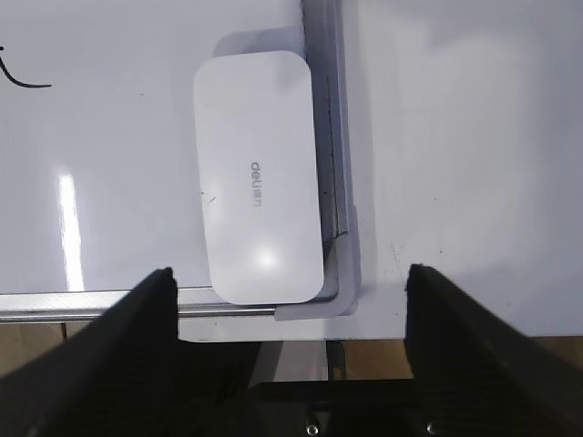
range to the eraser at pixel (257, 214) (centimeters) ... 22.5
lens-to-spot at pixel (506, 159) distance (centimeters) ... 24.9
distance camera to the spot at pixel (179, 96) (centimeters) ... 25.3
